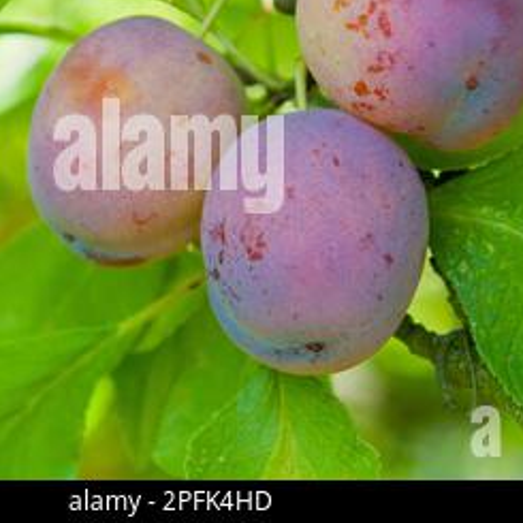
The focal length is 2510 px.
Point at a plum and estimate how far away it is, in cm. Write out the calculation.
Location: (319, 246)
Opposite edges: (272, 366), (366, 124)
Span in pixels = √((366 − 272)² + (366 − 124)²) = 260 px
Actual span ≈ 4.4 cm
Distance from the camera = focal length × actual span ÷ span in pixels = 2510 × 4.4 ÷ 260 = 42.5 cm
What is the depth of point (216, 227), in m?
0.433
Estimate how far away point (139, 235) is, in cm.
45.3
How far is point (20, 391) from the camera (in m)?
0.506
